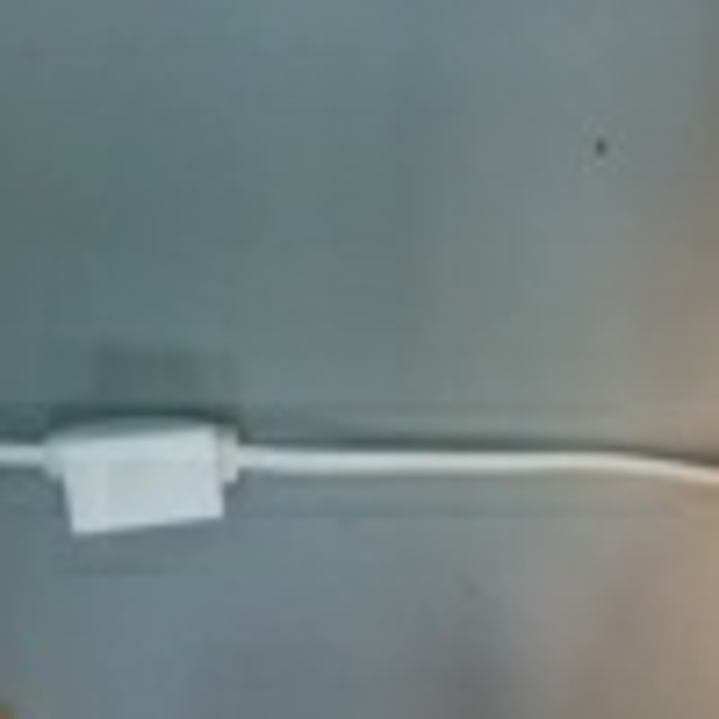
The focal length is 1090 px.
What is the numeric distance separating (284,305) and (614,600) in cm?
14.8

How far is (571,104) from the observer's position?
0.311 metres

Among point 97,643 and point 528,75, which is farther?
point 97,643

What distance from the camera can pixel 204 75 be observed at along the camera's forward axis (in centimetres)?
31.4

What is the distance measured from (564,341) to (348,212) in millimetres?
77

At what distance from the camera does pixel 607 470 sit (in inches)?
13.59

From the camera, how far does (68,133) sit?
32.1 centimetres

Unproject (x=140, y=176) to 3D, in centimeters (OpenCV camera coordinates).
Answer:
(-6.3, -5.3, 32.3)

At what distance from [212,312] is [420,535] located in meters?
0.099

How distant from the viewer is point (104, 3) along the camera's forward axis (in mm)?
310

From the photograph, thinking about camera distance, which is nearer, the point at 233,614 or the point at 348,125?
the point at 348,125

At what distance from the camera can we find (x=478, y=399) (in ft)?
1.114

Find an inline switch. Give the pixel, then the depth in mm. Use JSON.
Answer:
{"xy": [133, 470], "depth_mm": 323}

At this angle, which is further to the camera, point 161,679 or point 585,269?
point 161,679

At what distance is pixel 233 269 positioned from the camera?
1.082ft

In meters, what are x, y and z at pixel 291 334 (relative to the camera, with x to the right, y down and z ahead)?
(-0.021, -0.008, 0.335)

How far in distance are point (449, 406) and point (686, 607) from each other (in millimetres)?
108

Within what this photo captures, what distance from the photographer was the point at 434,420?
1.122 feet
